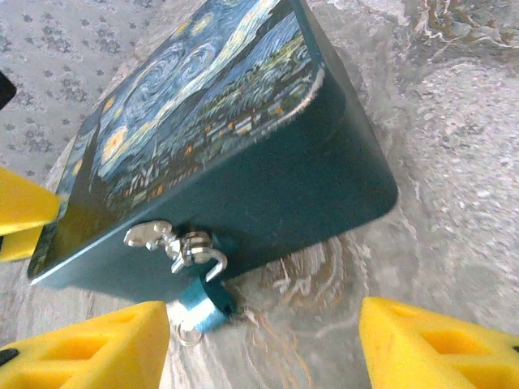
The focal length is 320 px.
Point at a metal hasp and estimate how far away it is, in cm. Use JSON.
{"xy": [190, 249], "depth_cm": 12.7}
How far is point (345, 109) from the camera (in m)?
0.096
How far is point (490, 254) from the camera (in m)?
0.107
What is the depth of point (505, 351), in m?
0.061
